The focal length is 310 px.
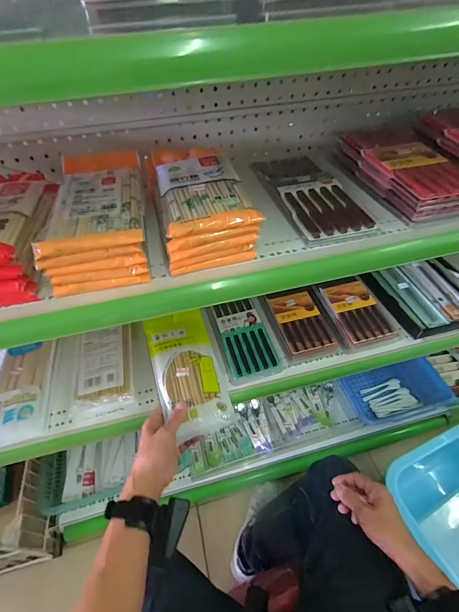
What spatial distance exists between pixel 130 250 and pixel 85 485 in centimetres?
81.9

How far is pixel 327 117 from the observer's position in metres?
0.634

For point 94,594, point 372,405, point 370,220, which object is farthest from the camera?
point 372,405

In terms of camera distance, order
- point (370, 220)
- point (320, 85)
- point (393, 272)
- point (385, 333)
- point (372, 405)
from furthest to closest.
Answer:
point (372, 405)
point (393, 272)
point (385, 333)
point (320, 85)
point (370, 220)

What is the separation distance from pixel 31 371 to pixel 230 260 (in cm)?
52.6

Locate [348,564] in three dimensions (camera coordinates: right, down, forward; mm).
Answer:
(183, 398, 472)

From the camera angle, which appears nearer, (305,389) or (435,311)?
(435,311)

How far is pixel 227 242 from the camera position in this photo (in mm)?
378

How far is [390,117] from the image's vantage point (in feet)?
2.151

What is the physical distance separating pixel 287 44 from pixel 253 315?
0.521 m

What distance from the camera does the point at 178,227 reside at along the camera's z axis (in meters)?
0.345

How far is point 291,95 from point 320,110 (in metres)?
0.074

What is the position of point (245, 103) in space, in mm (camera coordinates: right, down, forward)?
(30, -381, 577)

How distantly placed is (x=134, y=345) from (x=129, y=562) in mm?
406

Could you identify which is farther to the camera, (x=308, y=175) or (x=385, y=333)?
(x=385, y=333)

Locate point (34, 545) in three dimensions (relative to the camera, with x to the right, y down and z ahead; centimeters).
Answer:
(-49.1, 60.2, 76.9)

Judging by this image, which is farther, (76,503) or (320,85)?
(76,503)

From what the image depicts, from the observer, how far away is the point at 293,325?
0.711 meters

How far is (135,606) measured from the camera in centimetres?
36.4

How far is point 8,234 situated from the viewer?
1.159 ft

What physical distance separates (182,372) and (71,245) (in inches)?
12.69

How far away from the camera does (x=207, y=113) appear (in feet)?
1.883

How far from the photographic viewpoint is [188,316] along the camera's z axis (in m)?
0.677
